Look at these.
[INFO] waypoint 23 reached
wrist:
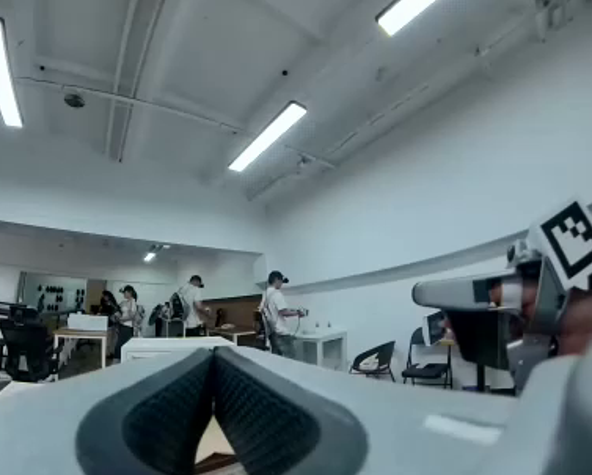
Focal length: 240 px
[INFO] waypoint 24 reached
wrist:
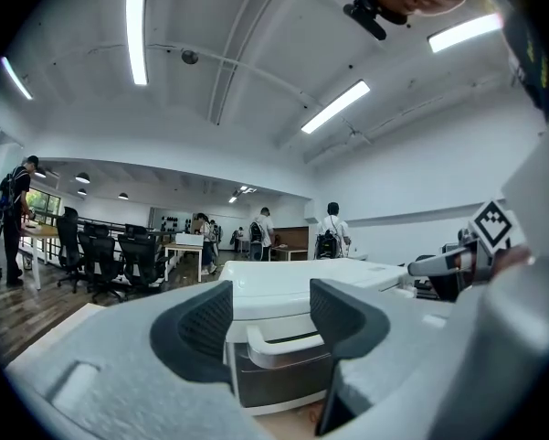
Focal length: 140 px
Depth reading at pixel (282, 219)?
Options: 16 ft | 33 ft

16 ft

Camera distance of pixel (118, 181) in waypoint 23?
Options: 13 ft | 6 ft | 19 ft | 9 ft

9 ft

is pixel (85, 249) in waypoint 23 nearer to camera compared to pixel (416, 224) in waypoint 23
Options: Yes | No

No

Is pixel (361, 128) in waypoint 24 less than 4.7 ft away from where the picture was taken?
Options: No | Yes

No

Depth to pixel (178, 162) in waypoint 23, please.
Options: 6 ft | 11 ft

11 ft

